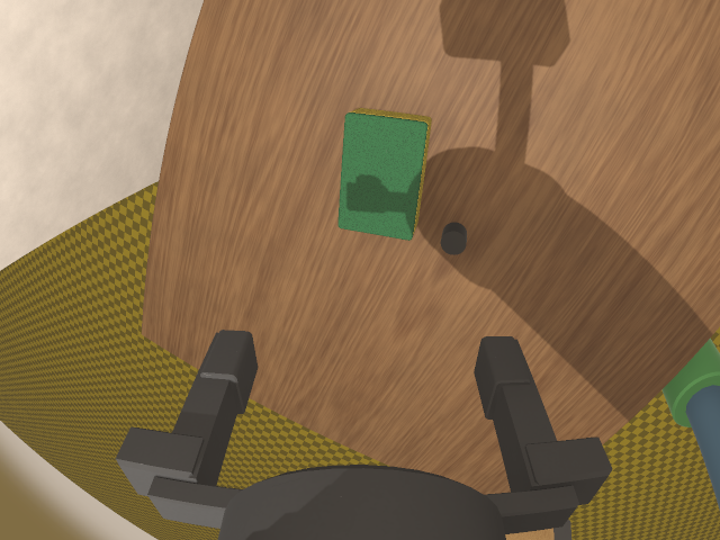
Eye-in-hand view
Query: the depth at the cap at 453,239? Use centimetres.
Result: 36.3
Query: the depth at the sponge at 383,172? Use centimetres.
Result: 33.5
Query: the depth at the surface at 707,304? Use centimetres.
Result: 34.1
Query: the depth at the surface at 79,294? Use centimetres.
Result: 185.4
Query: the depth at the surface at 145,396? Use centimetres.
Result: 208.6
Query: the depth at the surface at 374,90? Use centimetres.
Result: 34.2
